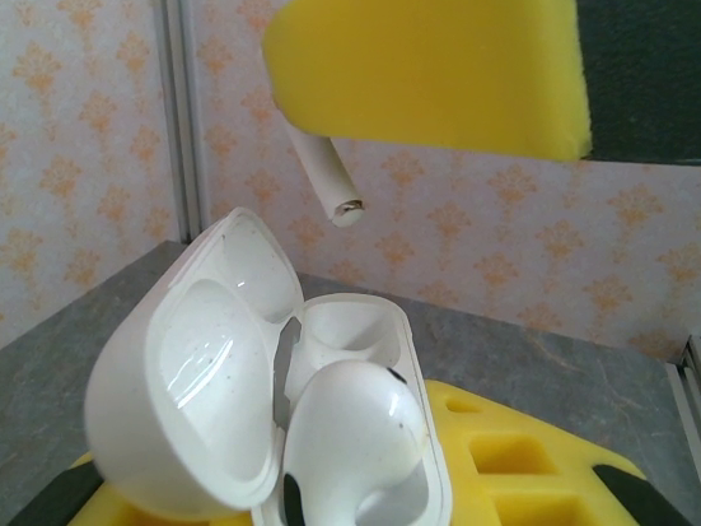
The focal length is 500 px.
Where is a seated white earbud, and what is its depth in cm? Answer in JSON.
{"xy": [358, 440], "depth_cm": 5.3}
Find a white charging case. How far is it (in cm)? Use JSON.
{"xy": [186, 437], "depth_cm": 4.9}
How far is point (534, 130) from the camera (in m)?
0.056
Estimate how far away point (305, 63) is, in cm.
6.5
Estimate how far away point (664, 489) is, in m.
0.428
